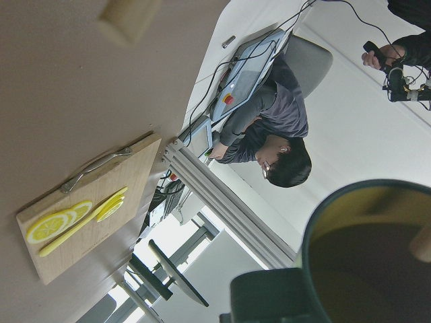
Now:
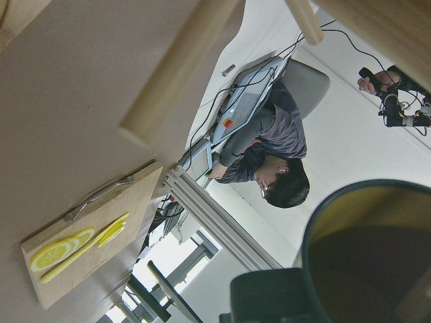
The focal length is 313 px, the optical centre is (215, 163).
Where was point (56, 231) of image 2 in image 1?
[52, 202]
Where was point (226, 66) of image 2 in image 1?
[226, 36]
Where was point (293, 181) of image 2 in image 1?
[295, 160]
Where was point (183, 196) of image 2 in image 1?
[184, 172]
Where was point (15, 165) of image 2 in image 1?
[4, 127]
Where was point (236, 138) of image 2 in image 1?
[237, 116]
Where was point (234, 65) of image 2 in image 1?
[234, 36]
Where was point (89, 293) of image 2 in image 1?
[91, 270]
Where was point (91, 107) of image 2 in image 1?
[82, 65]
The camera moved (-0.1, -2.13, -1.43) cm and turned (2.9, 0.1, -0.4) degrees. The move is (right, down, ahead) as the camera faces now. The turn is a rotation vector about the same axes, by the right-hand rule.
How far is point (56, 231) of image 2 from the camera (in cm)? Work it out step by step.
In image 1: (52, 202)
Lens distortion: small
Corrected for the turn = (52, 202) rotated by (-2.9, -0.1, 0.4) degrees = (50, 217)
Shift in y = 217 - 231 = -14 px
Pixels from centre = 217 - 163 = 54 px
Depth = (focal length * move down - pixels from centre * move ahead) / shift = (313 * (-2.13) - 54 * (-1.43)) / (-14) = (-666.69 - (-77.22)) / (-14) = -589.47 / (-14) = 42.1 cm
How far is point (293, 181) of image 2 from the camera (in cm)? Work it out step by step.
In image 1: (295, 160)
Lens distortion: small
Corrected for the turn = (295, 160) rotated by (-2.9, -0.1, 0.4) degrees = (294, 176)
Shift in y = 176 - 181 = -5 px, too small to triangulate
Depth ~ 141.5 cm
